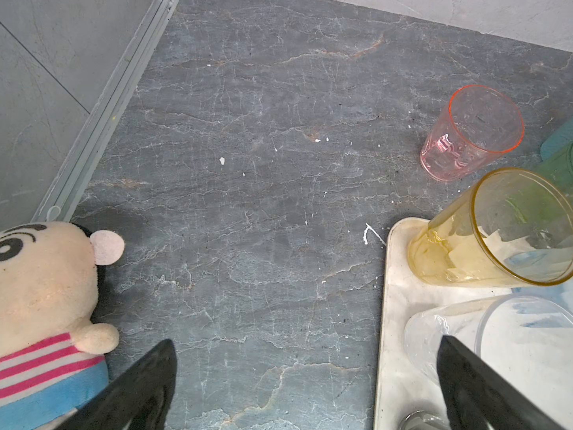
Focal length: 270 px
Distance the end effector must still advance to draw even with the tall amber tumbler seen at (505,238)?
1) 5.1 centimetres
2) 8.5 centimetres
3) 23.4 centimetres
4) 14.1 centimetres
4
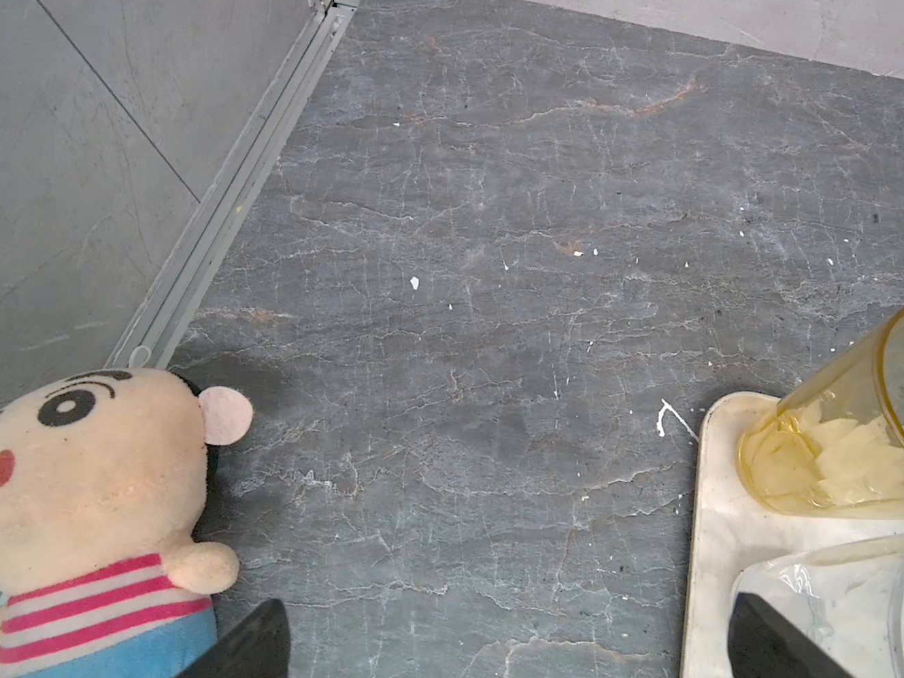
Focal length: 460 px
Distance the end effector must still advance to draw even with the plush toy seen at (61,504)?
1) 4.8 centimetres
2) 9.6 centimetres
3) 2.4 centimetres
2
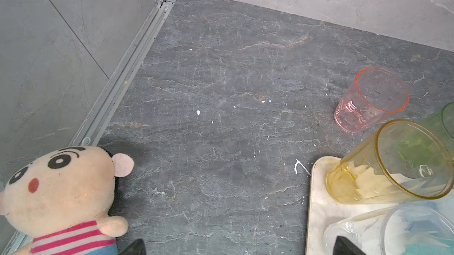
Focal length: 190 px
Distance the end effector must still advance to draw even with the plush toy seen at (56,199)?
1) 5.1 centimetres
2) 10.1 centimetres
2
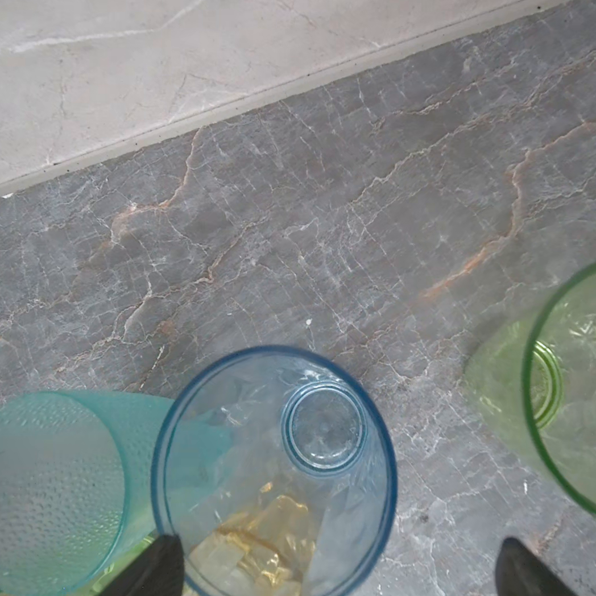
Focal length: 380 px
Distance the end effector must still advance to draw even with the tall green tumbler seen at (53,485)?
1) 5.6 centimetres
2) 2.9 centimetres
1
